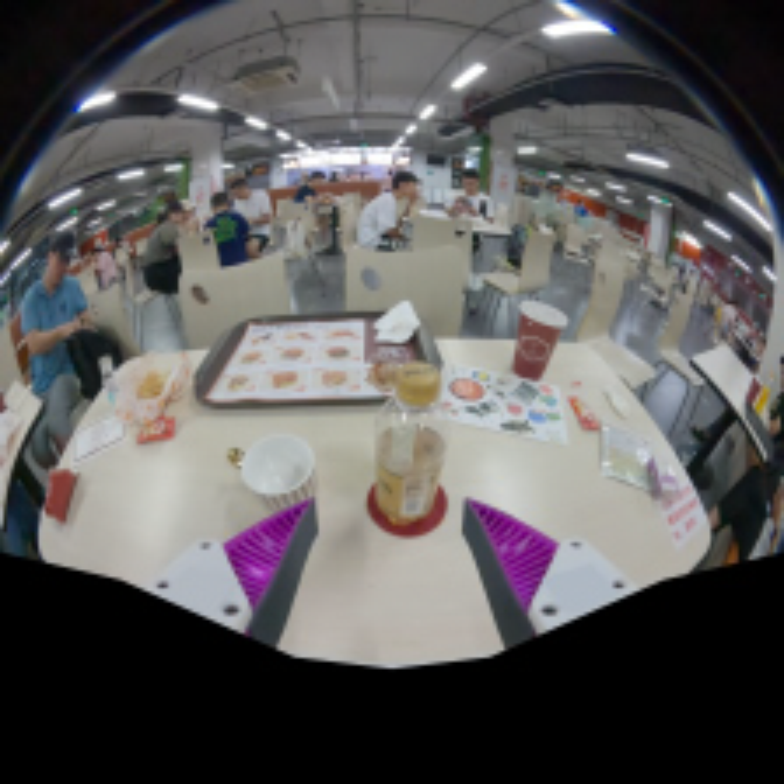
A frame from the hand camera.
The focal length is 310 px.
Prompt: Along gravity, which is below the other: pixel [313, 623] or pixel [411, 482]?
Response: Pixel [313, 623] is lower.

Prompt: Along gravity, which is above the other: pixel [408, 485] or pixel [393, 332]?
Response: It's pixel [408, 485].

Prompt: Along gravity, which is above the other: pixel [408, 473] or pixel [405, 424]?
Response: Pixel [405, 424] is higher.

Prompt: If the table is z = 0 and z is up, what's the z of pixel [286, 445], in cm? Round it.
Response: It's 5 cm up.

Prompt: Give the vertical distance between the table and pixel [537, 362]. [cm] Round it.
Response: It's 4 cm up.

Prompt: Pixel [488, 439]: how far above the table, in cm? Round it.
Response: It's 0 cm up.

